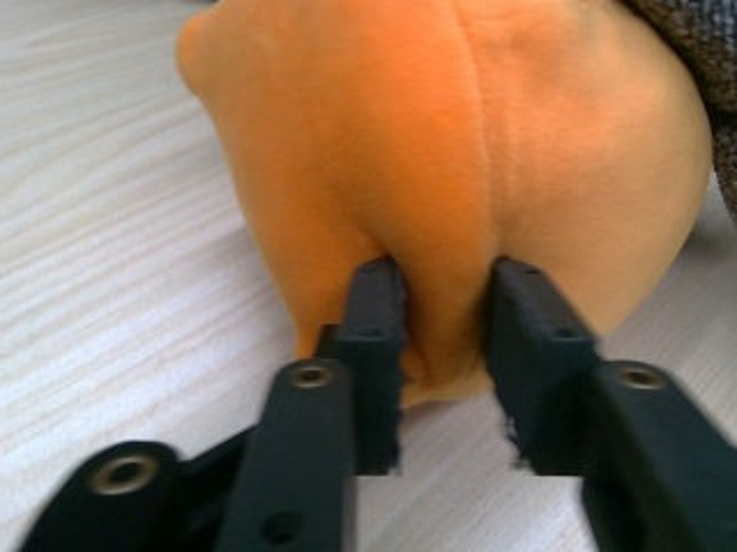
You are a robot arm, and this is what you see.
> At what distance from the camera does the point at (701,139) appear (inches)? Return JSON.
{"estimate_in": 5.1}
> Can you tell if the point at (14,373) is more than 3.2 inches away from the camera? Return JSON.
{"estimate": true}
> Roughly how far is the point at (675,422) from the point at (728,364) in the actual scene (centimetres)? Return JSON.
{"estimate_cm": 14.0}
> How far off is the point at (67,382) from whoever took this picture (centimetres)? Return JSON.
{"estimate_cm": 14.3}
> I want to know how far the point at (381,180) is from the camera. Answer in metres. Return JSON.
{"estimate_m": 0.089}
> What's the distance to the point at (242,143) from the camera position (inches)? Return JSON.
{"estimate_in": 4.2}
